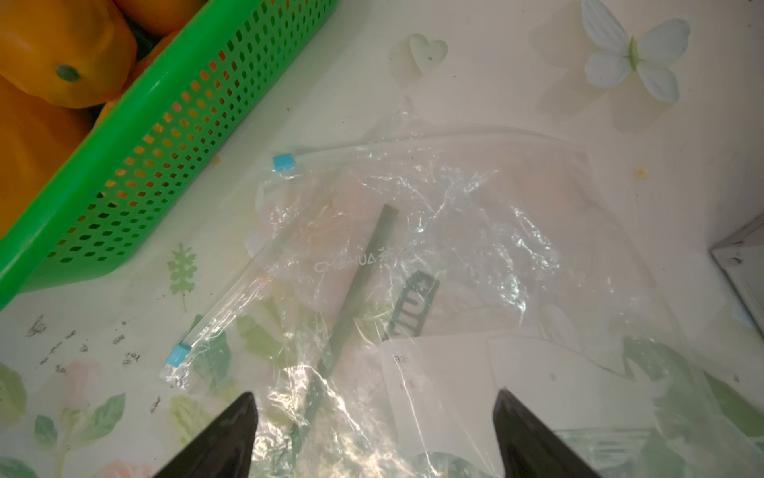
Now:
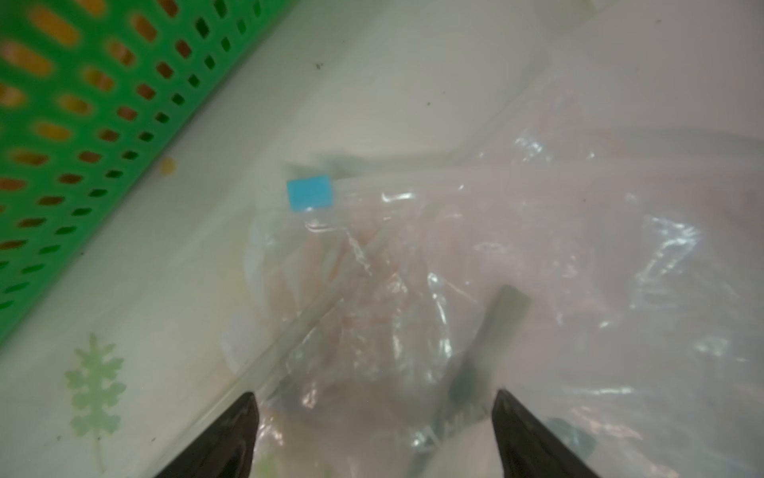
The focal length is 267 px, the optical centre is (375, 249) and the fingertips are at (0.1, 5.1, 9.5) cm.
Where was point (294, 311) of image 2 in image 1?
[279, 224]
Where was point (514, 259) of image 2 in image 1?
[388, 191]
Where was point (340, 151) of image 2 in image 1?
[300, 145]
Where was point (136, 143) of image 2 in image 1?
[202, 148]
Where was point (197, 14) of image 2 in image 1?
[228, 87]
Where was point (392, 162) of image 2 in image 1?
[324, 146]
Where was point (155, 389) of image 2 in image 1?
[212, 268]
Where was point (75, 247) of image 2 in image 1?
[172, 201]
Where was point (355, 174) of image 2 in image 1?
[306, 152]
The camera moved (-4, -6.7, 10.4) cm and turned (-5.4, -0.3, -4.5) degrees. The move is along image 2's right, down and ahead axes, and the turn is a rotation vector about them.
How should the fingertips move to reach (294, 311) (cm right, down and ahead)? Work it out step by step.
Same point in image 1: (279, 224)
Lens distortion: small
With the camera's turn undone = (279, 224) rotated by (5.4, 0.3, 4.5) degrees = (282, 191)
Disparity in y = 191 − 311 = -120 px
Pixels from centre = 191 − 249 = -58 px
Depth = (focal length × move down − pixels from centre × move ahead) / disparity = (267 × (-6.7) − (-58) × 10.4) / (-120) = (-1788.9 − (-603.2)) / (-120) = -1185.7 / (-120) = 9.9 cm
Right of the camera ≈ -3.0 cm
Down from the camera ≈ 2.1 cm
From the fingertips = (right, down, depth) − fingertips = (-3.0, 2.1, 9.9) − (0.1, 5.1, 9.5) = (-3.1, -3.0, 0.4) cm
Between the fingers? no
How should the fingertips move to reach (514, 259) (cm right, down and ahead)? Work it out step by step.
Same point in image 1: (388, 191)
Lens distortion: small
With the camera's turn undone = (388, 191) rotated by (5.4, 0.3, 4.5) degrees = (395, 165)
Disparity in x = 395 − 514 = -119 px
Pixels from centre = 395 − 375 = 20 px
Depth = (focal length × move right − pixels from centre × move ahead) / disparity = (267 × (-4) − 20 × 10.4) / (-119) = (-1068 − 208) / (-119) = -1276 / (-119) = 10.7 cm
Right of the camera = (x − centre x) × depth / focal length = (514 − 375) × 10.7 / 267 = 5.6 cm
Down from the camera = (y − centre y) × depth / focal length = (259 − 249) × 10.7 / 267 = 0.4 cm
From the fingertips = (right, down, depth) − fingertips = (5.6, 0.4, 10.7) − (0.1, 5.1, 9.5) = (5.5, -4.7, 1.2) cm
Between the fingers? no
